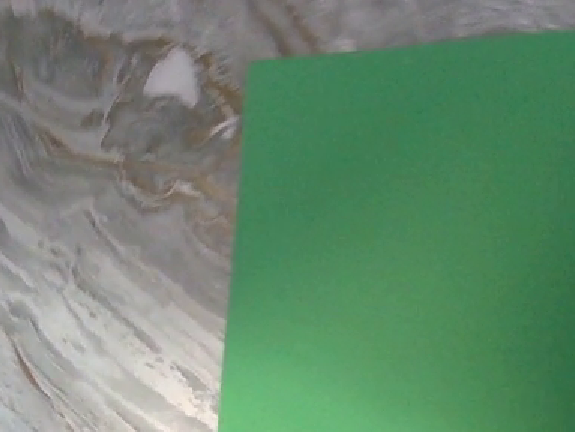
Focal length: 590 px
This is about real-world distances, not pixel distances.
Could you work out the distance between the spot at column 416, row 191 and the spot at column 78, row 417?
13.1 centimeters
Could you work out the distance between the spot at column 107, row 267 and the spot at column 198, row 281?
3.5 centimeters
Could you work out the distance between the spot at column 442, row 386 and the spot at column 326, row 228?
5.3 centimeters
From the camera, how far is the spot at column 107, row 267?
19.3 centimeters
